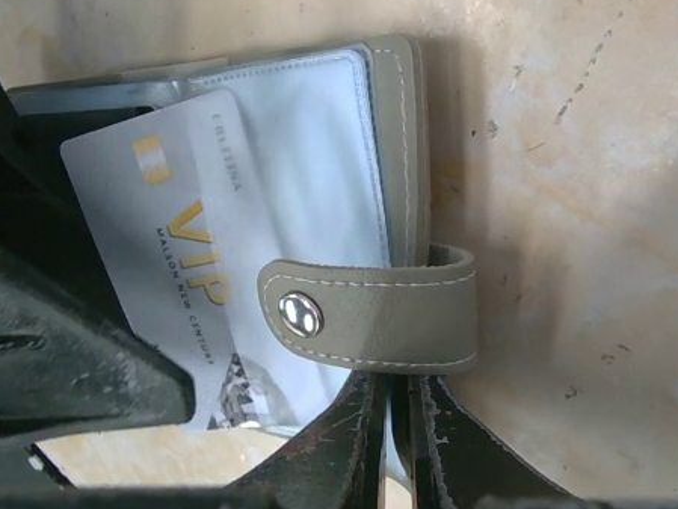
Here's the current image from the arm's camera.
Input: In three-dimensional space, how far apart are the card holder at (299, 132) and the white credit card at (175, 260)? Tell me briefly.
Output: Close to 5.4 centimetres.
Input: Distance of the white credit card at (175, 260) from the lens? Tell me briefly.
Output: It's 17.2 centimetres away.
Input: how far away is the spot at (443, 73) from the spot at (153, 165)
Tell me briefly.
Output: Approximately 7.5 centimetres.
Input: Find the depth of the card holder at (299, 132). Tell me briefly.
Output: Close to 13.9 centimetres.
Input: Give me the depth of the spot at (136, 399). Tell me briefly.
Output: Estimated at 14.9 centimetres.
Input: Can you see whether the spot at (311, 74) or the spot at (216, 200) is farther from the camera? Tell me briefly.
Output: The spot at (216, 200), I'd say.
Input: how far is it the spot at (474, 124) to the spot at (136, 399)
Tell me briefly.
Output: About 9.4 centimetres.
